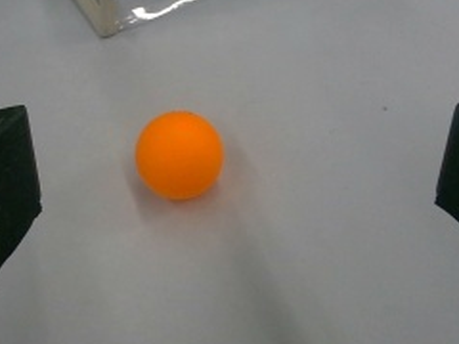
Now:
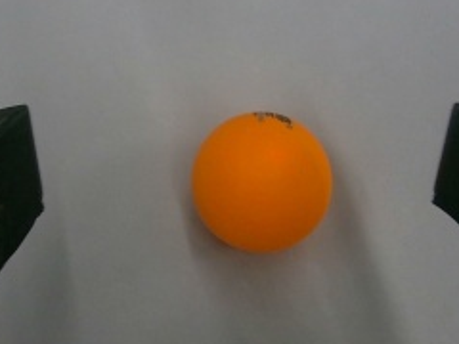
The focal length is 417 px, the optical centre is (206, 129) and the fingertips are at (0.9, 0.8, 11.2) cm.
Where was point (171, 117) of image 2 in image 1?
[122, 142]
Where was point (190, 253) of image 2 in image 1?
[140, 221]
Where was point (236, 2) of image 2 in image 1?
[162, 74]
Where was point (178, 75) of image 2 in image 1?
[125, 118]
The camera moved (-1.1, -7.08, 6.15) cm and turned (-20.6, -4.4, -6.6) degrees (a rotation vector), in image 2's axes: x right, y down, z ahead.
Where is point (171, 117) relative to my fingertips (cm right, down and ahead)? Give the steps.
Match in image 1: (122, 142)
Lens distortion: small
Without the rotation = (122, 142) rotated by (20.6, 4.4, 6.6) degrees = (159, -21)
Parallax in y = -21 - 117 = -138 px
Pixels from centre = -21 - 129 = -150 px
Depth = (focal length · move down - pixels from centre · move ahead) / parallax = (417 · (-7.08) - (-150) · 6.15) / (-138) = (-2952.36 - (-922.5)) / (-138) = -2029.86 / (-138) = 14.7 cm
Right of the camera = (x - centre x) · depth / focal length = (171 - 206) · 14.7 / 417 = -1.2 cm
Down from the camera = (y - centre y) · depth / focal length = (117 - 129) · 14.7 / 417 = -0.4 cm
From the fingertips = (right, down, depth) - fingertips = (-1.2, -0.4, 14.7) - (0.9, 0.8, 11.2) = (-2.1, -1.2, 3.5) cm
Between the fingers? no
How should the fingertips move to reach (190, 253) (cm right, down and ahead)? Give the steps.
Match in image 1: (140, 221)
Lens distortion: small
Without the rotation = (140, 221) rotated by (20.6, 4.4, 6.6) degrees = (172, 63)
Parallax in y = 63 - 253 = -190 px
Pixels from centre = 63 - 129 = -66 px
Depth = (focal length · move down - pixels from centre · move ahead) / parallax = (417 · (-7.08) - (-66) · 6.15) / (-190) = (-2952.36 - (-405.9)) / (-190) = -2546.46 / (-190) = 13.4 cm
Right of the camera = (x - centre x) · depth / focal length = (190 - 206) · 13.4 / 417 = -0.5 cm
Down from the camera = (y - centre y) · depth / focal length = (253 - 129) · 13.4 / 417 = 4.0 cm
From the fingertips = (right, down, depth) - fingertips = (-0.5, 4.0, 13.4) - (0.9, 0.8, 11.2) = (-1.4, 3.2, 2.2) cm
Between the fingers? no
